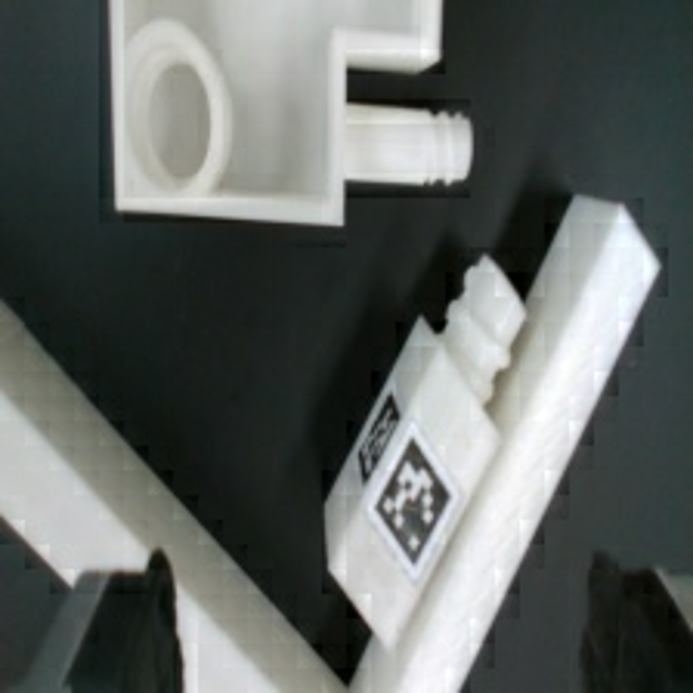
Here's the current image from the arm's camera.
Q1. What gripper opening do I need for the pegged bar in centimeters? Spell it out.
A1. five centimetres

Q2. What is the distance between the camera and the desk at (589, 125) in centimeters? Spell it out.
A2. twenty centimetres

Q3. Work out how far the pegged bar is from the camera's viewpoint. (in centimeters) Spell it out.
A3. seventeen centimetres

